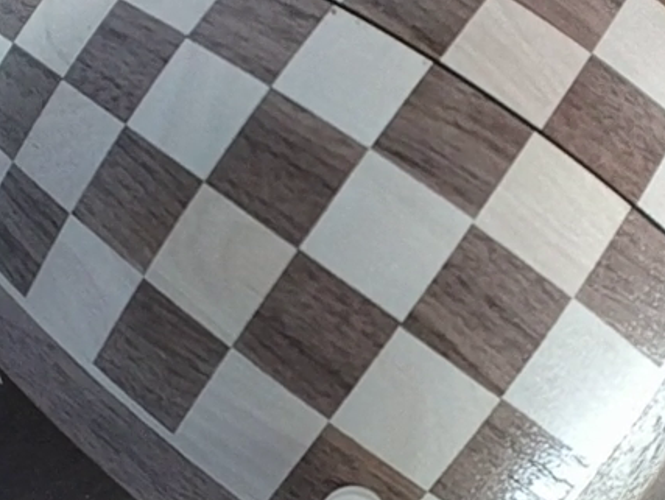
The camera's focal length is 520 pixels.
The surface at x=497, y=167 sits 122 mm from the camera.
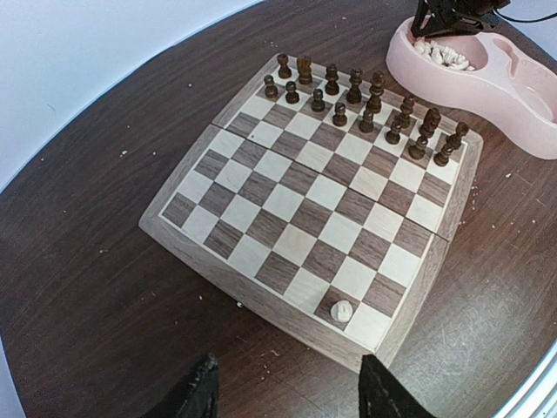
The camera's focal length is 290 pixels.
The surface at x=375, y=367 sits 81 mm from the camera.
